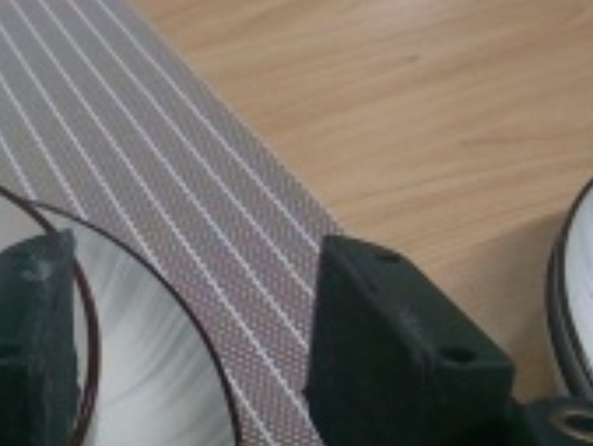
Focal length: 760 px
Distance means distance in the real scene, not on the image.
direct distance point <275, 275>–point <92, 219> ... 0.07 metres
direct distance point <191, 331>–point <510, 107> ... 0.20 metres
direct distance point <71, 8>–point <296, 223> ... 0.18 metres
